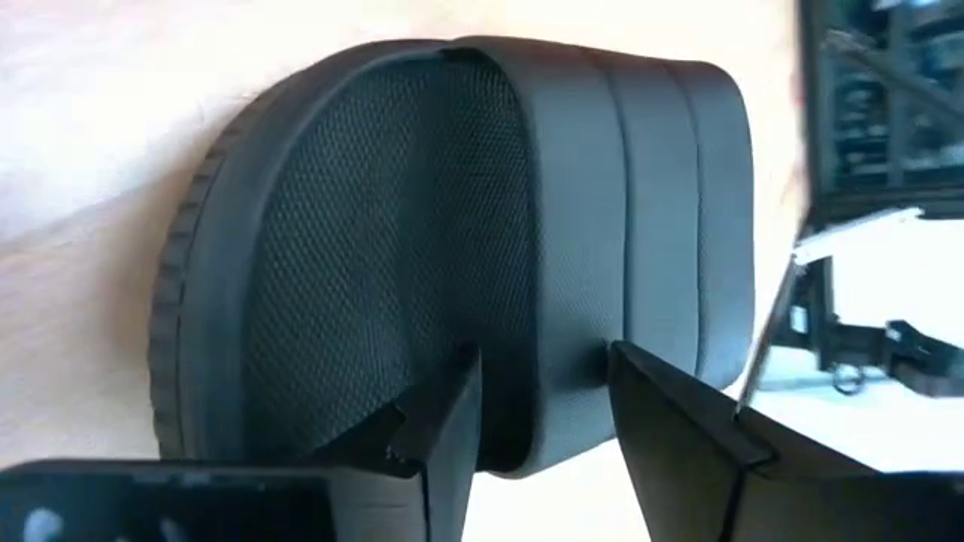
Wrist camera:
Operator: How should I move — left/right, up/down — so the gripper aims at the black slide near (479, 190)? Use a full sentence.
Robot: Aiming the tool tip at the black slide near (479, 190) without moving forward requires 0.4 inches left and 1.5 inches up.
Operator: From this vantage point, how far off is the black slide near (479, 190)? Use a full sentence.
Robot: The camera sees the black slide near (479, 190) at a depth of 3.9 inches.
